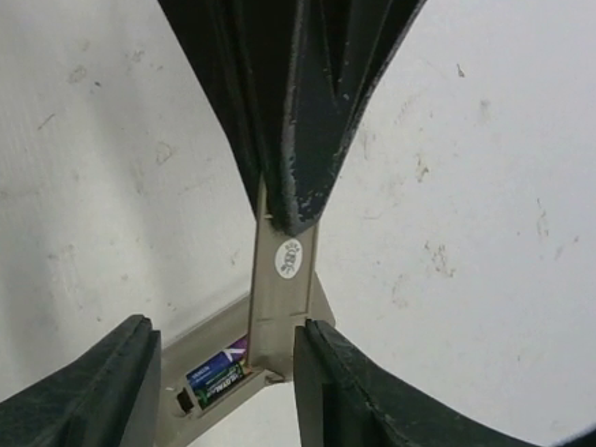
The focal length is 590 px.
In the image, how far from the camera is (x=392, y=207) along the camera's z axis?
42.6 cm

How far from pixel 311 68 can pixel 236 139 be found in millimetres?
26

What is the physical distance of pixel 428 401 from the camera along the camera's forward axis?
92 millimetres

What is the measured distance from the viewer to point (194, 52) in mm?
151

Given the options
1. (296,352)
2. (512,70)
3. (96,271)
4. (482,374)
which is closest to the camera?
(296,352)

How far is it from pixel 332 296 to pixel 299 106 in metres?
0.25

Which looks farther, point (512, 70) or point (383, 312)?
point (512, 70)

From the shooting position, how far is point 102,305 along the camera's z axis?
290 mm

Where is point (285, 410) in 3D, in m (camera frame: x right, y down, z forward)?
(-0.008, 0.114, 0.355)

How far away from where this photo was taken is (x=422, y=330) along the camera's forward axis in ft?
1.43

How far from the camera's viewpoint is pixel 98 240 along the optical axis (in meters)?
0.29

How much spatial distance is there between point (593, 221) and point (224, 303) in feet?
1.39

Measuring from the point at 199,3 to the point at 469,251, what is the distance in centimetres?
37.7

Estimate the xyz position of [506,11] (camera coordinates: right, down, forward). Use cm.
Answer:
(17.7, -18.1, 53.4)

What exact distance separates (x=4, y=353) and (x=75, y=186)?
87 mm

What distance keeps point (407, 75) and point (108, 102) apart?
0.765 ft

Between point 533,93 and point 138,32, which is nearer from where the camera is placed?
point 138,32

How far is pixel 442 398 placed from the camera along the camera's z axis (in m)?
0.44

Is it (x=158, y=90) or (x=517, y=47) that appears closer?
(x=158, y=90)

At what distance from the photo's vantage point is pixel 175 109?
0.33 m

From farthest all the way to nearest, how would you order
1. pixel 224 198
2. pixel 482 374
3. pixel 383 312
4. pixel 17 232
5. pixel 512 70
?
pixel 512 70 → pixel 482 374 → pixel 383 312 → pixel 224 198 → pixel 17 232

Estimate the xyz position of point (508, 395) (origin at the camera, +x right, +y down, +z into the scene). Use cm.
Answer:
(17.0, 14.1, 49.5)

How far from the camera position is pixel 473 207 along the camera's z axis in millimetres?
484
